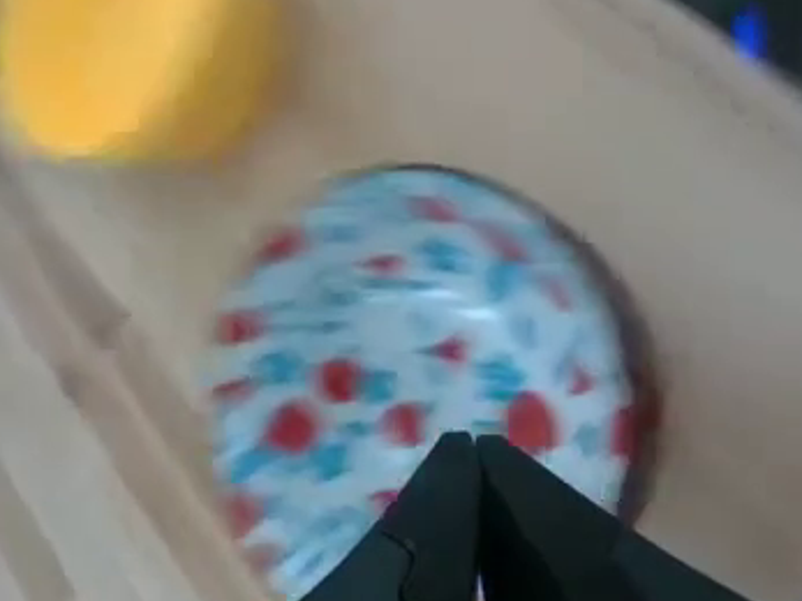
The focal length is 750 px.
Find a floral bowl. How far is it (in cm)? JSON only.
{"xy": [421, 394], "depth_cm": 22.8}
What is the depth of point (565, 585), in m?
0.064
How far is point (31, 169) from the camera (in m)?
0.583
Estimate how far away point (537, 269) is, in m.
0.202
